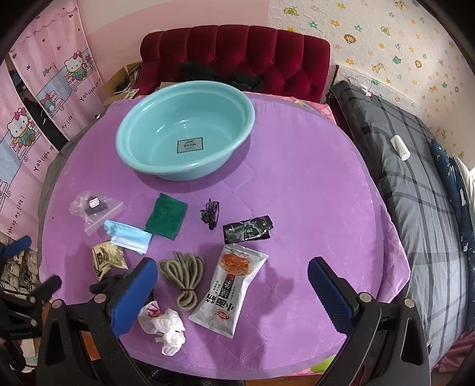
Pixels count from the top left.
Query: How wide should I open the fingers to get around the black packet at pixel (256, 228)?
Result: My estimate is 1.3 inches.
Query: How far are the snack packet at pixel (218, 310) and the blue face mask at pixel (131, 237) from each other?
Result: Just about 7.0 inches.
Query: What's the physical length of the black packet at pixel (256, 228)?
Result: Around 3.1 inches long.
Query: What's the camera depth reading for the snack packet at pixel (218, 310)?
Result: 9.3 inches from the camera.
